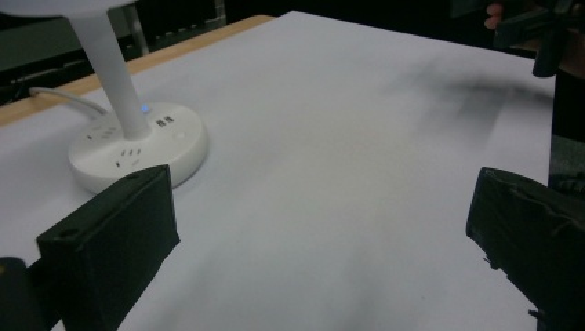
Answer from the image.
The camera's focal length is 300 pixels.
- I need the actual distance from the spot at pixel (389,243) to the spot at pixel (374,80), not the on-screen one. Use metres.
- About 0.269m.
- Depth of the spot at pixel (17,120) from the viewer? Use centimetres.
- Somewhere near 34.2cm.
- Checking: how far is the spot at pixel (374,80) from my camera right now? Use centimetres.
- Its depth is about 42.0cm.
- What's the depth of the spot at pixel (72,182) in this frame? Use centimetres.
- Close to 26.4cm.
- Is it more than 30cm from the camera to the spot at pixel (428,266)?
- No.
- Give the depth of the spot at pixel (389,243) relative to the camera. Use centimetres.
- Close to 22.1cm.
